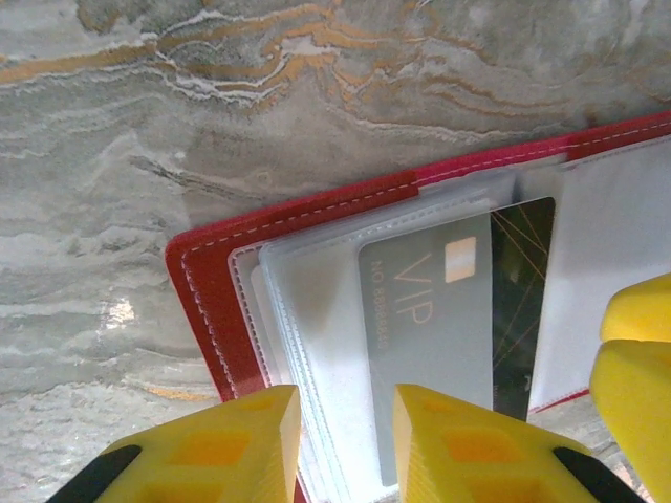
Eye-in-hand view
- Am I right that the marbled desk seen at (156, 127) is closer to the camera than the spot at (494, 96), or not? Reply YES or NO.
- YES
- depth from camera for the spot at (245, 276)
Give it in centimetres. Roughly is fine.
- 9cm
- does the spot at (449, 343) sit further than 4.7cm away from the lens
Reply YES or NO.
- YES
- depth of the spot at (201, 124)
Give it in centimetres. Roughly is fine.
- 8cm
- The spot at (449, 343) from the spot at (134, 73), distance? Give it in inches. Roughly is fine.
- 4in
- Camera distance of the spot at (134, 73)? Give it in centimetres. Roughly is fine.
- 7cm
